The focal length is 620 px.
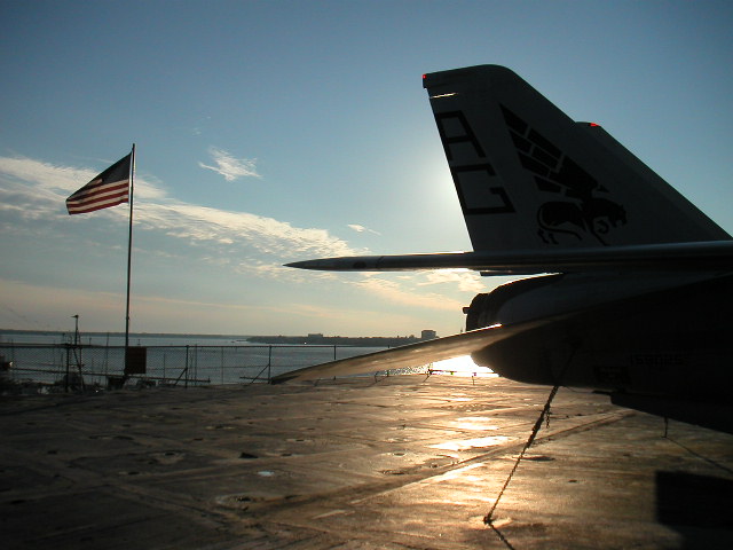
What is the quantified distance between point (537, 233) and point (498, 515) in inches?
148

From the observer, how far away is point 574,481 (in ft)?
24.6

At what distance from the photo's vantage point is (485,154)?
860cm

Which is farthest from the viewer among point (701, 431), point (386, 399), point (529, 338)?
point (386, 399)

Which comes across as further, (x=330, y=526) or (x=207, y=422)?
(x=207, y=422)

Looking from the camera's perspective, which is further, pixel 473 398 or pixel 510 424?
pixel 473 398

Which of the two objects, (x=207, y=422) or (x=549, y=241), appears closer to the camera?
(x=549, y=241)

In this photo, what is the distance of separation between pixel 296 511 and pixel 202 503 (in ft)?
3.34

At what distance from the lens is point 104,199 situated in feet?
81.0

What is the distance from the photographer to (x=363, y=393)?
19938mm

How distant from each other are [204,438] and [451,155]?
20.2 ft

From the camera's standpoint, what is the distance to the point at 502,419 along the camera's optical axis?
13.5 meters

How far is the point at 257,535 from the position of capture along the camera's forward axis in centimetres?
530

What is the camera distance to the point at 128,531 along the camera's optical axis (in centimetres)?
541

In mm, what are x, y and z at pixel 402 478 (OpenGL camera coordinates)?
(439, -2475, -7605)

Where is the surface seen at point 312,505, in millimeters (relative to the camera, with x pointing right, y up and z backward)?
(-547, -2322, -6285)

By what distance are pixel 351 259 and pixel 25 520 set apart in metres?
3.90

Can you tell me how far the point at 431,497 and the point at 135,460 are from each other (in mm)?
4240

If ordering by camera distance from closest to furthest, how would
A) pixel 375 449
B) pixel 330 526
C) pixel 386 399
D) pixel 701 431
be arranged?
pixel 330 526 → pixel 375 449 → pixel 701 431 → pixel 386 399

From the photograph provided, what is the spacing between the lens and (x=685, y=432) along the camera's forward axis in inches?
465

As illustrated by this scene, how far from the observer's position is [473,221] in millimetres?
8539

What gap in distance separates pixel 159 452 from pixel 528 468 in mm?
5236

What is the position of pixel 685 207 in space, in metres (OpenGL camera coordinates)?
(4.04, 0.85, -7.90)
